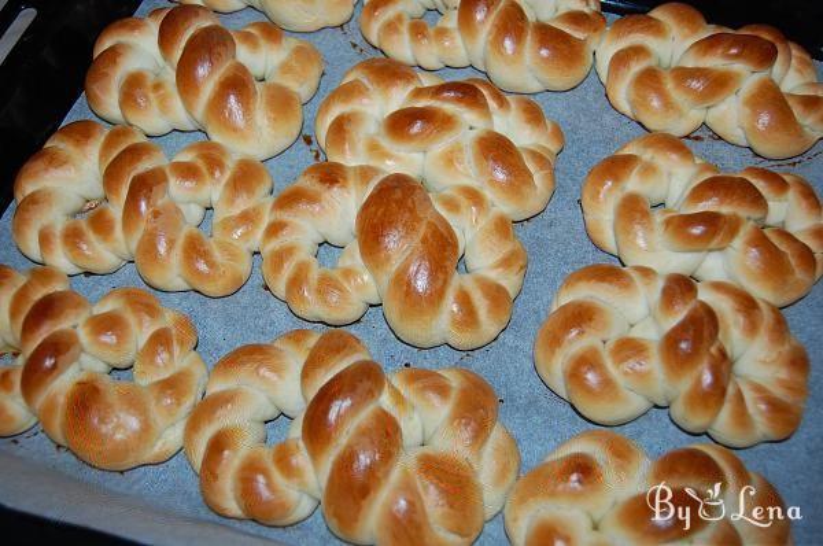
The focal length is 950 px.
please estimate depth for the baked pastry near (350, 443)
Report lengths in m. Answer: about 0.360 meters
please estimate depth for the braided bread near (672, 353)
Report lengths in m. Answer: about 0.377 meters
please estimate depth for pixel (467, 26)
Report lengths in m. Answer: about 0.450 meters
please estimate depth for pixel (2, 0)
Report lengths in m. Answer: about 0.454 meters
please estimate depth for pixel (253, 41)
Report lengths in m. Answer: about 0.457 meters
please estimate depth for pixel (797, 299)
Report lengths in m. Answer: about 0.411 meters
